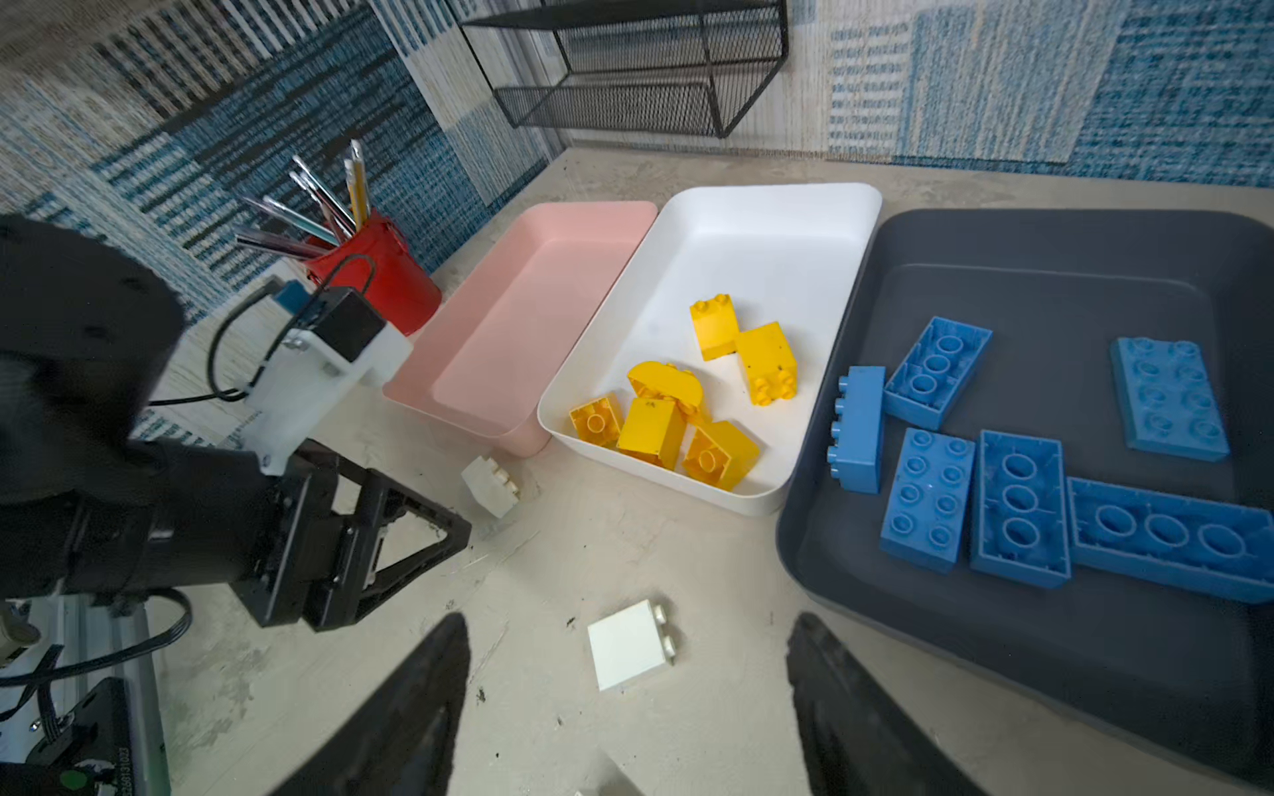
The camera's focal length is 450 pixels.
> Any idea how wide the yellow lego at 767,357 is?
0.03 m
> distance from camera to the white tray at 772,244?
0.41 m
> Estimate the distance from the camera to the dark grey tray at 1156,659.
0.18 m
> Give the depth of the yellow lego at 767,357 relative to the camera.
0.30 m
